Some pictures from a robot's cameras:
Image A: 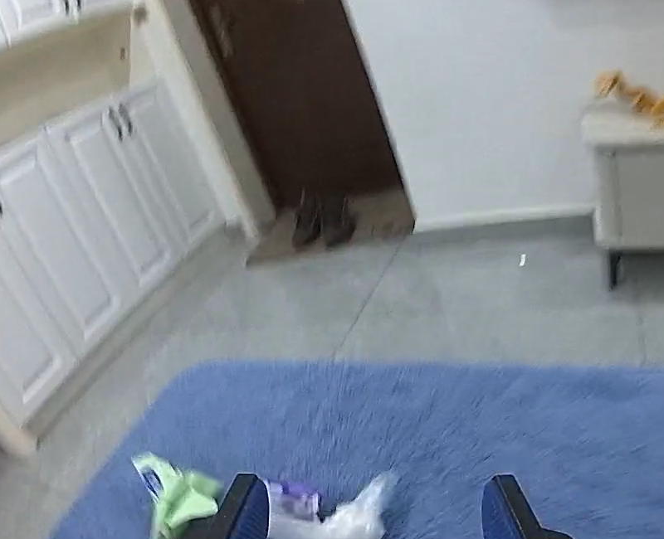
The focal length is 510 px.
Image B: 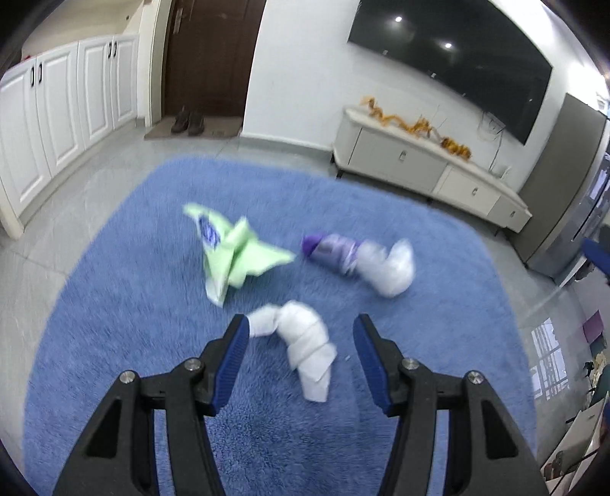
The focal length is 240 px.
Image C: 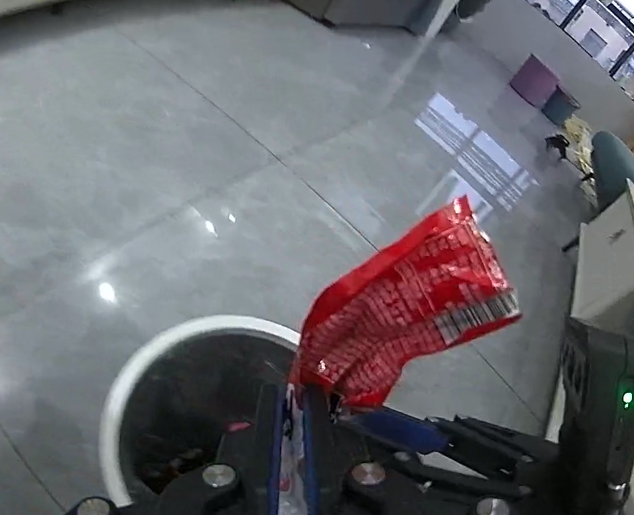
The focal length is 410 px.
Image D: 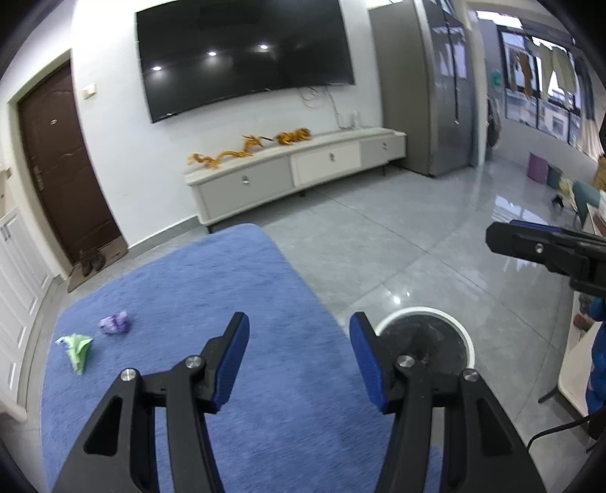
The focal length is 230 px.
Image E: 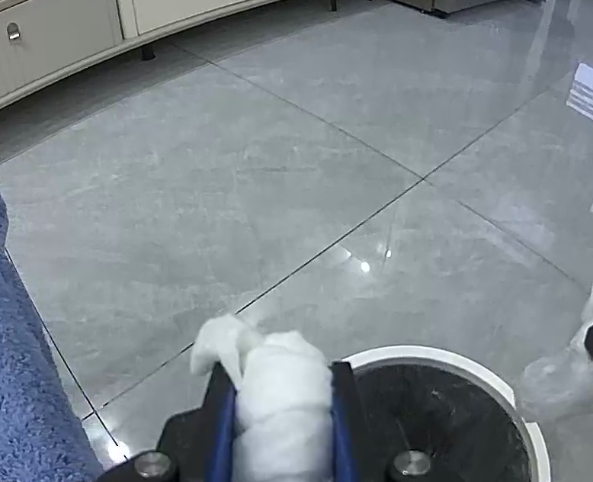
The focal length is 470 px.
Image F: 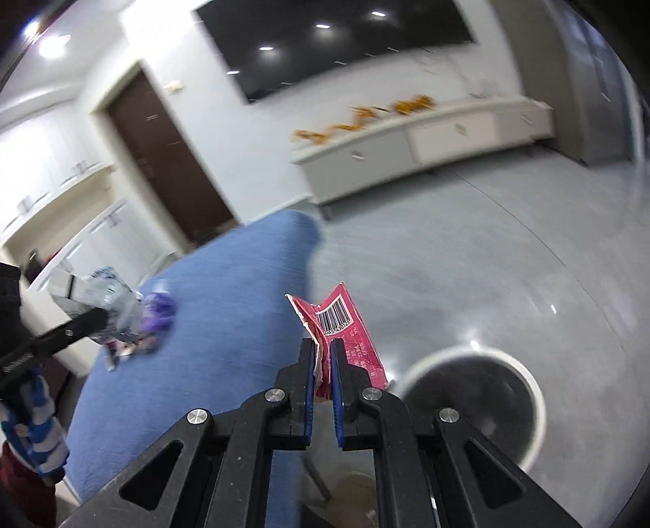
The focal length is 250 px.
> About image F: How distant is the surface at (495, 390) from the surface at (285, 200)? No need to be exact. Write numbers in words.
one thousand six hundred fifteen millimetres
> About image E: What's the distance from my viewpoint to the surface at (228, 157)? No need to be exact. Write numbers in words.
one thousand fifty-six millimetres
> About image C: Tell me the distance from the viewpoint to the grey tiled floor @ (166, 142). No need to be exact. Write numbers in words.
eight hundred fifty-four millimetres
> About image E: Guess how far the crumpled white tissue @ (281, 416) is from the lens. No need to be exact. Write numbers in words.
ninety-seven millimetres
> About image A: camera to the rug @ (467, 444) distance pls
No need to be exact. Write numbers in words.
three hundred fifty-four millimetres
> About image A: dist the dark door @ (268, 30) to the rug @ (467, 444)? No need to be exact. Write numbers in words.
two thousand two hundred thirty millimetres
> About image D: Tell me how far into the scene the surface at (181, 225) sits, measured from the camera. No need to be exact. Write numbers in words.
one thousand five hundred eighteen millimetres
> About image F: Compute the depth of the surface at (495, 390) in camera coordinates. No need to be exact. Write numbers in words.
three hundred eighteen millimetres
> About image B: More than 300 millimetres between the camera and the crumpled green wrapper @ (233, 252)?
no
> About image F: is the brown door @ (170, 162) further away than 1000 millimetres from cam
yes
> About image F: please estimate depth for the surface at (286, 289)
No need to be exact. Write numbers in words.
three hundred millimetres
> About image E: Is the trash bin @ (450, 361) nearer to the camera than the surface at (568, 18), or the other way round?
the trash bin @ (450, 361)
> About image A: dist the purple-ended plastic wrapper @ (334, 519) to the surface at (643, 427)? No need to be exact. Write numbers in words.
two hundred twenty-seven millimetres
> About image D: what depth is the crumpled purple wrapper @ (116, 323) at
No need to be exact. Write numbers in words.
two hundred seventy-four millimetres
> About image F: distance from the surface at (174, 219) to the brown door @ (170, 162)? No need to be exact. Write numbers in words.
six hundred forty-four millimetres
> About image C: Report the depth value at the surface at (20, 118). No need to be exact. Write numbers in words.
seven hundred fifteen millimetres
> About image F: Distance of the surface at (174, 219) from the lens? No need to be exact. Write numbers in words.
two thousand three hundred six millimetres
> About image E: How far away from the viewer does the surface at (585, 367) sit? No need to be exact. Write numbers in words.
one hundred sixty-four millimetres
